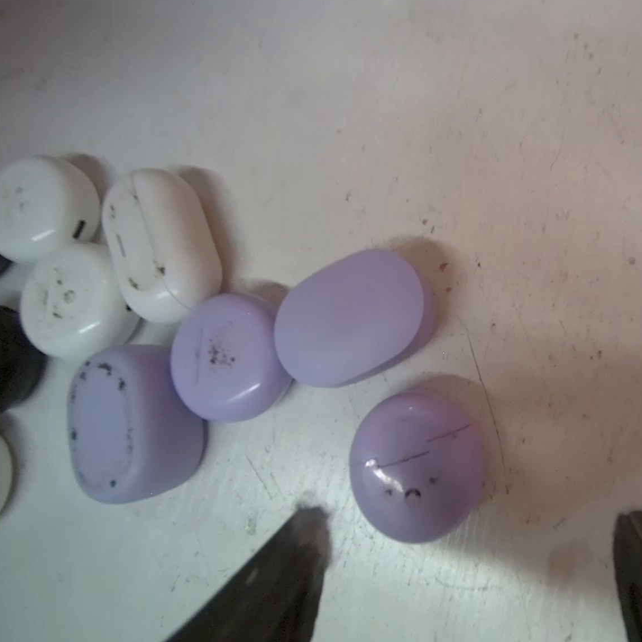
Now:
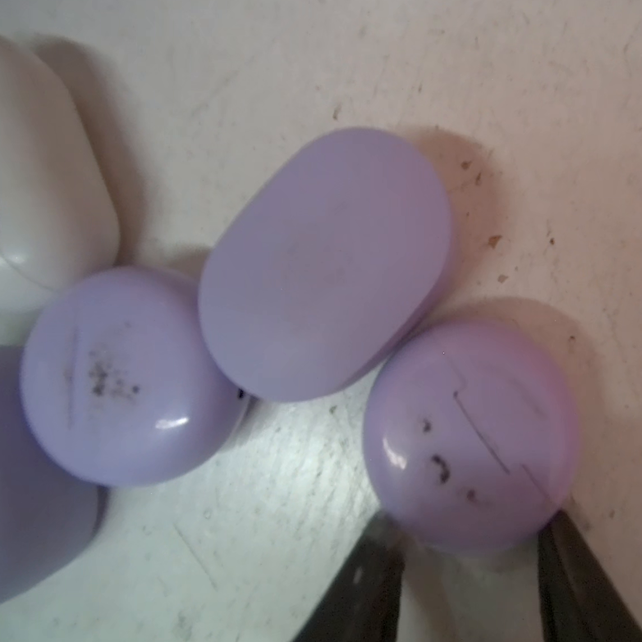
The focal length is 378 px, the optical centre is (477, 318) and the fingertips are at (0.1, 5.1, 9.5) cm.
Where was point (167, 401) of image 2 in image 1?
[249, 371]
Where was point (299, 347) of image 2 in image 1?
[329, 356]
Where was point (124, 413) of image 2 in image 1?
[225, 374]
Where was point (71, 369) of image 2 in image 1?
[198, 349]
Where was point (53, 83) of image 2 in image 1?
[191, 194]
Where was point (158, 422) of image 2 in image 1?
[243, 383]
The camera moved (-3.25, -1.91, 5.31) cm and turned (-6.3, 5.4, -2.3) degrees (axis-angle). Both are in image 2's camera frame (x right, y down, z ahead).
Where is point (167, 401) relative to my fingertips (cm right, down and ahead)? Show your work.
Same point in image 1: (249, 371)
Lens distortion: small
Without the rotation = (249, 371) rotated by (6.3, -5.4, 2.3) degrees = (198, 321)
Parallax in y = 321 - 401 = -80 px
Pixels from centre = 321 - 318 = 3 px
Depth = (focal length · move down - pixels from centre · move ahead) / parallax = (378 · (-1.91) - 3 · 5.31) / (-80) = (-721.98 - 15.93) / (-80) = -737.91 / (-80) = 9.2 cm
Right of the camera = (x - centre x) · depth / focal length = (167 - 477) · 9.2 / 378 = -7.5 cm
Down from the camera = (y - centre y) · depth / focal length = (401 - 318) · 9.2 / 378 = 2.0 cm
From the fingertips = (right, down, depth) - fingertips = (-7.5, 2.0, 9.2) - (0.1, 5.1, 9.5) = (-7.6, -3.1, -0.3) cm
Would the fingertips close on that exact spot? no
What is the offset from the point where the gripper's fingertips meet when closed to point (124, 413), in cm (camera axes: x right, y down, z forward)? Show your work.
Same point in image 1: (225, 374)
Lens distortion: small
Without the rotation = (225, 374) rotated by (6.3, -5.4, 2.3) degrees = (171, 323)
Parallax in y = 323 - 413 = -90 px
Pixels from centre = 323 - 318 = 5 px
Depth = (focal length · move down - pixels from centre · move ahead) / parallax = (378 · (-1.91) - 5 · 5.31) / (-90) = (-721.98 - 26.55) / (-90) = -748.53 / (-90) = 8.3 cm
Right of the camera ≈ -7.8 cm
Down from the camera ≈ 1.9 cm
From the fingertips = (right, down, depth) - fingertips = (-7.8, 1.9, 8.3) - (0.1, 5.1, 9.5) = (-7.9, -3.2, -1.2) cm
Would the fingertips close on that exact spot? no
